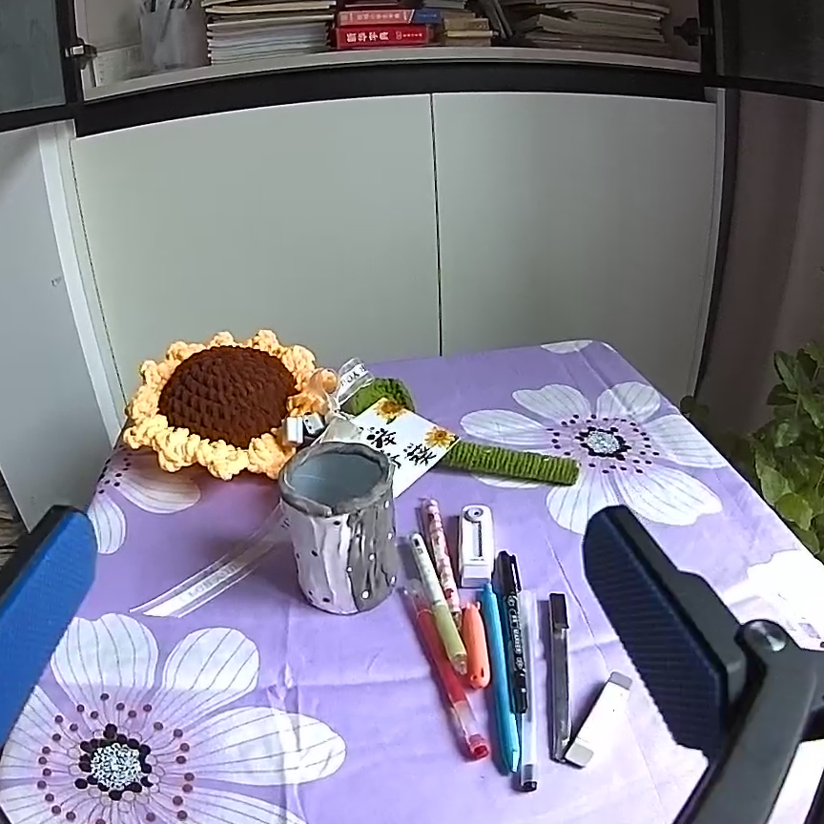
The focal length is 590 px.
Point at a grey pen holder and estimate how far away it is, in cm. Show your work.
Pixel: (339, 532)
Edges: (285, 530), (393, 523)
Span in pixels = √((393 − 285)² + (530 − 523)²) = 108 px
Physical span ≈ 6.7 cm
Distance = focal length × physical span / span in pixels = 590 × 6.7 / 108 = 36.6 cm
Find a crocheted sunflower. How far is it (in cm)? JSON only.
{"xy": [225, 403], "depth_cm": 51.8}
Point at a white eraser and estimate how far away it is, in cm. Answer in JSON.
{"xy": [597, 718], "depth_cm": 26.0}
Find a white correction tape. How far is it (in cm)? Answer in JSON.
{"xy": [476, 545], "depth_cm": 40.5}
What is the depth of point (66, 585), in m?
0.095
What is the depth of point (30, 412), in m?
0.841
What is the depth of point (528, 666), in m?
0.312
